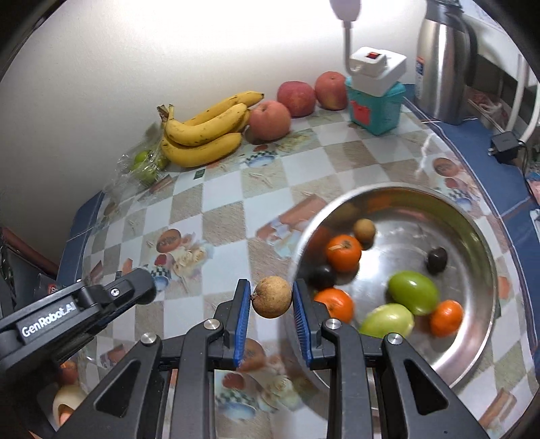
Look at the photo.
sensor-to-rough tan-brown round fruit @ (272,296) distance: 11 centimetres.
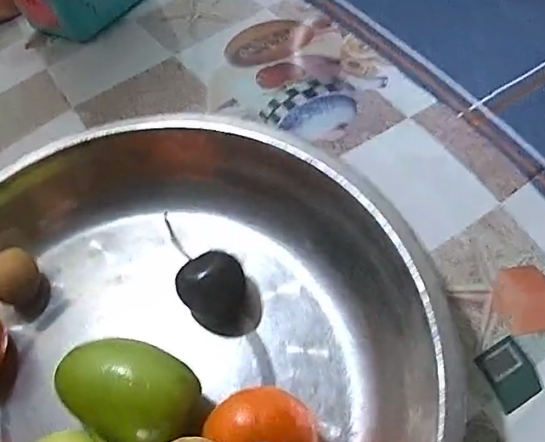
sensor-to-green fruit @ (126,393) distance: 15 centimetres.
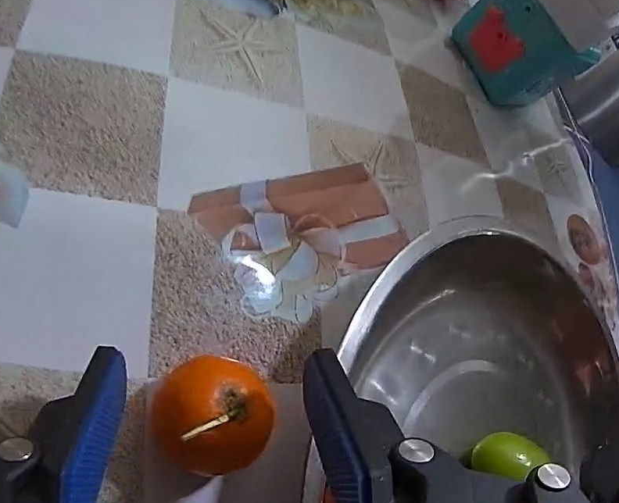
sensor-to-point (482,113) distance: 31 centimetres.
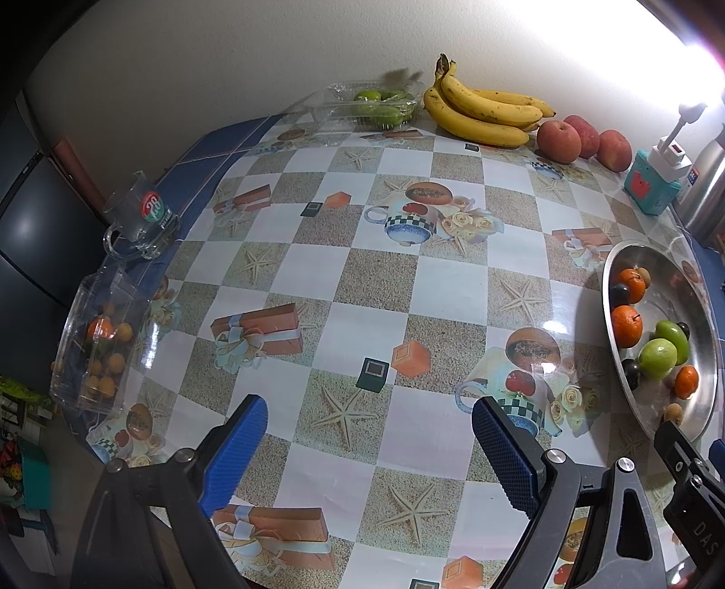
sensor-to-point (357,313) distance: 23 centimetres.
